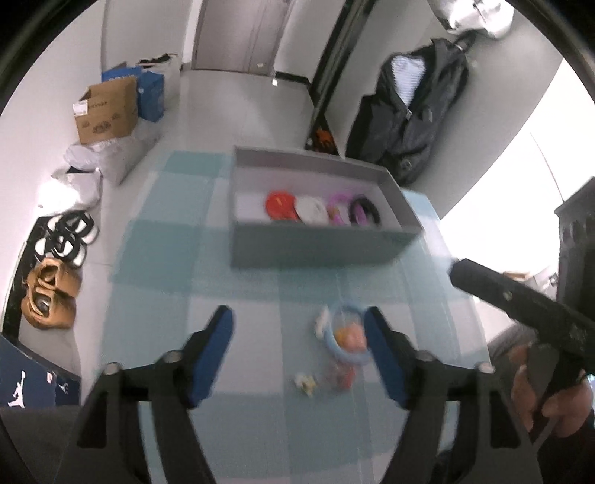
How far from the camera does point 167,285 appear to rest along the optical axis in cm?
16.7

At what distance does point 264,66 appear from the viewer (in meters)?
1.70

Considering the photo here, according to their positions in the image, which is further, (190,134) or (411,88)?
(190,134)

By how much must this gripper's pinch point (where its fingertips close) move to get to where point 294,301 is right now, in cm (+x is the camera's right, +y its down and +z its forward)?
(-0.2, 0.6, 6.6)

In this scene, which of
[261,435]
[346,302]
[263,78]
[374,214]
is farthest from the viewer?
[263,78]

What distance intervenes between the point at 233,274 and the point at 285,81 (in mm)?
2378

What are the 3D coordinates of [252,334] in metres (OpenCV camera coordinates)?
(-0.035, 0.063, 0.169)

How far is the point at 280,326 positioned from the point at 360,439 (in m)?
0.12

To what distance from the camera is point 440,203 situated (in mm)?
463

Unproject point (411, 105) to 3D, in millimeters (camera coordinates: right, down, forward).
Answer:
(257, -333, 389)

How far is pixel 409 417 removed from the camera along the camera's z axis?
46 mm

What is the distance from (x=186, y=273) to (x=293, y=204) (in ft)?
0.44

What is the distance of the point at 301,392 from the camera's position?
15.3 centimetres

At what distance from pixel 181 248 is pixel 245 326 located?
0.300 ft

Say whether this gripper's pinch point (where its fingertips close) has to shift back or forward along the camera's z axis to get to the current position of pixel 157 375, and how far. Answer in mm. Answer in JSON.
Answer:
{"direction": "back", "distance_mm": 71}

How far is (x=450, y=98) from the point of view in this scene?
1.093ft

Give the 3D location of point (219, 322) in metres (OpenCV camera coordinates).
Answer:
(-0.035, 0.031, 0.097)

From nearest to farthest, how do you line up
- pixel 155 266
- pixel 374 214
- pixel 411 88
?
pixel 155 266 → pixel 374 214 → pixel 411 88

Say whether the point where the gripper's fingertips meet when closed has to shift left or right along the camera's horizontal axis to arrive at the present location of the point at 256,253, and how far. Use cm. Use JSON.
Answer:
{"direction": "left", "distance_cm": 3.2}

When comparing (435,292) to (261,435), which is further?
(435,292)

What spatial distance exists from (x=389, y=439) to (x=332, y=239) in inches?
7.39

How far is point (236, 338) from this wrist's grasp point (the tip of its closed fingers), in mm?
64

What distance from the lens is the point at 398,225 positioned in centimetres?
23.8

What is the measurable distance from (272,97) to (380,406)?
189.2 centimetres

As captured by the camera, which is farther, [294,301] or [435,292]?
[435,292]

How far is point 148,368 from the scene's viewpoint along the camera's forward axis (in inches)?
2.47

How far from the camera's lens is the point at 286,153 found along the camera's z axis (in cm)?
21.3
